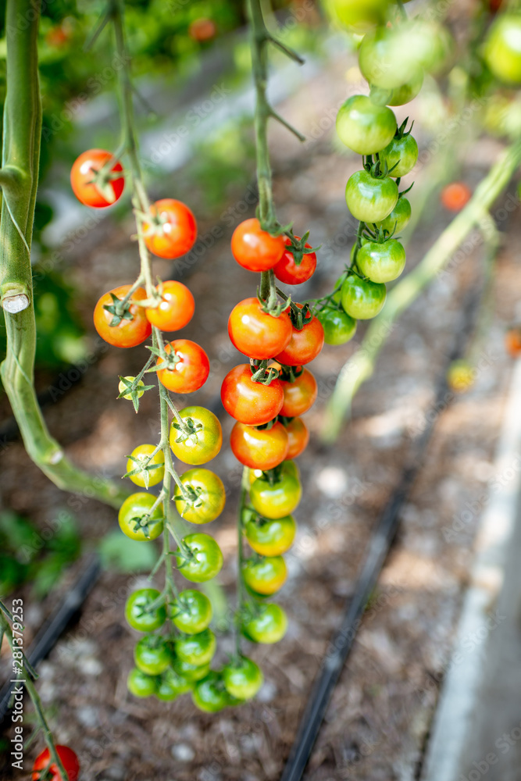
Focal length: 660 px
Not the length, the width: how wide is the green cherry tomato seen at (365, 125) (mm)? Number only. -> 29
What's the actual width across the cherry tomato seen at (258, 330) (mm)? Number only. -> 32
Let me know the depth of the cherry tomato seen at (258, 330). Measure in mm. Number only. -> 328
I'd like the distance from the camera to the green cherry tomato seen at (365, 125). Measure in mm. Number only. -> 313
